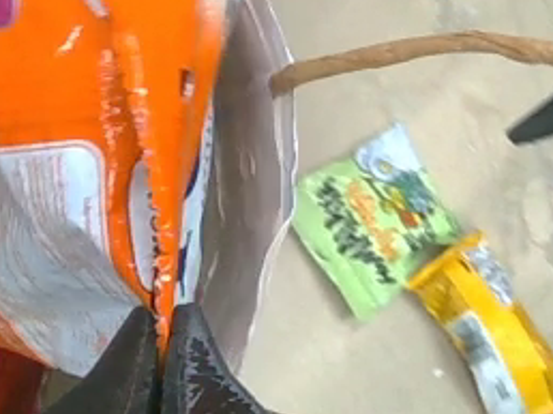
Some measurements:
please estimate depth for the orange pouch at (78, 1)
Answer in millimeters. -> roughly 133 mm
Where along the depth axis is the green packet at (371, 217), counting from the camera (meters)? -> roughly 0.499 m
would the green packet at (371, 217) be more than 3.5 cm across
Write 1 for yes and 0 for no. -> 1
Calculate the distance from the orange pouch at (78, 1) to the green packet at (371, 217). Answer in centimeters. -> roughly 38.8 cm
